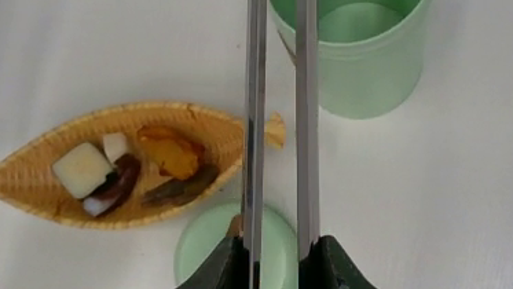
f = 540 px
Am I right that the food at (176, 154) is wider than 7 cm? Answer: no
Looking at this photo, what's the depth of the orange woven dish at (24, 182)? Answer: Estimated at 47.4 cm.
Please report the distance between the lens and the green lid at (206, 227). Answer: The depth is 44.5 cm.
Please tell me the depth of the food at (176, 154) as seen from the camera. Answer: Approximately 44.2 cm.
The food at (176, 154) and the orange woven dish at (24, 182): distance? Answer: Looks like 14.8 cm.
